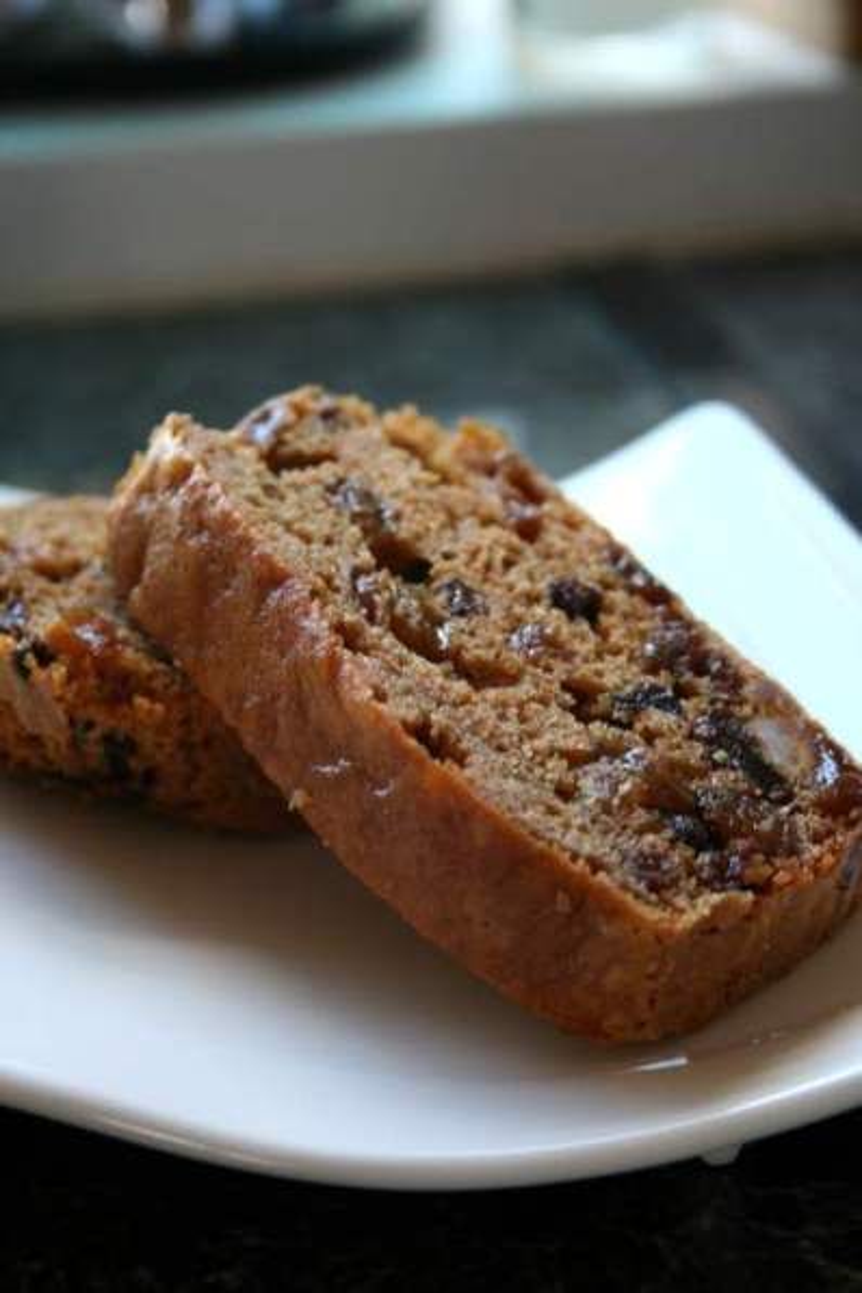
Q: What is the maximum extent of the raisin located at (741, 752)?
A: Around 14 millimetres
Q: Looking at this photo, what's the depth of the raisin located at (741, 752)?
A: Around 344 millimetres
